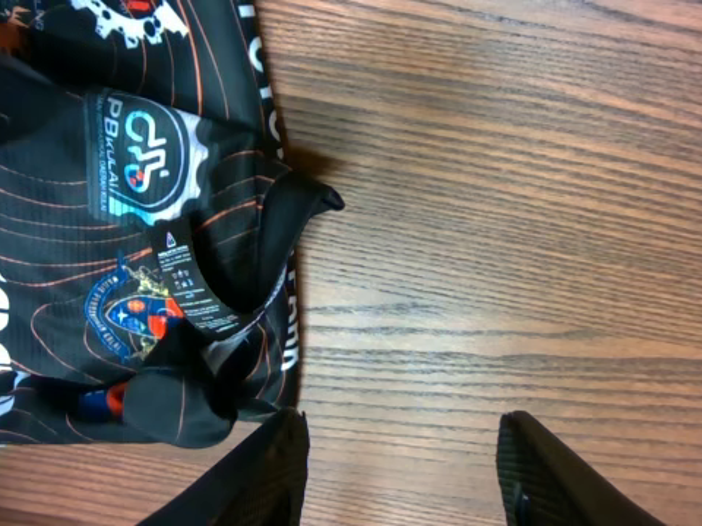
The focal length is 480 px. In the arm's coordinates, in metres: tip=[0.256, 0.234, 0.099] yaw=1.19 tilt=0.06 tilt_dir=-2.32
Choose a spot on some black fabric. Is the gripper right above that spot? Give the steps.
Black fabric: pixel (78, 363)
Spot straight below the gripper: (416, 242)
Gap right in the image ~ -0.142 m
Gap up in the image ~ -0.049 m
Image right, in the arm's axes = (cos(yaw), sin(yaw)) = (cos(1.19), sin(1.19)) = (0.372, 0.928)
Image up, in the arm's axes = (-sin(yaw), cos(yaw)) = (-0.928, 0.372)
Move = gap right * image right + gap up * image up = -0.142 * (0.372, 0.928) + (-0.049) * (-0.928, 0.372) = (-0.007, -0.150) m
New position = tip + move = (0.256, 0.234) + (-0.007, -0.150) = (0.249, 0.084) m
Length of the move = sqrt((-0.007)**2 + (-0.150)**2) = 0.150 m
Lined up (within 0.02 m)? 0.150 >= 0.02, so no
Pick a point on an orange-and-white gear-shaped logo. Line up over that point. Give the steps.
Orange-and-white gear-shaped logo: pixel (149, 28)
Spot straight below the gripper: (416, 242)
Gap right in the image ~ -0.090 m
Gap up in the image ~ 0.078 m
Image right, in the arm's axes = (cos(yaw), sin(yaw)) = (cos(1.19), sin(1.19)) = (0.372, 0.928)
Image up, in the arm's axes = (-sin(yaw), cos(yaw)) = (-0.928, 0.372)
Move = gap right * image right + gap up * image up = -0.090 * (0.372, 0.928) + 0.078 * (-0.928, 0.372) = (-0.106, -0.055) m
New position = tip + move = (0.256, 0.234) + (-0.106, -0.055) = (0.150, 0.179) m
Length of the move = sqrt((-0.106)**2 + (-0.055)**2) = 0.119 m
Lined up before moving (within 0.02 m)? 0.119 >= 0.02, so no
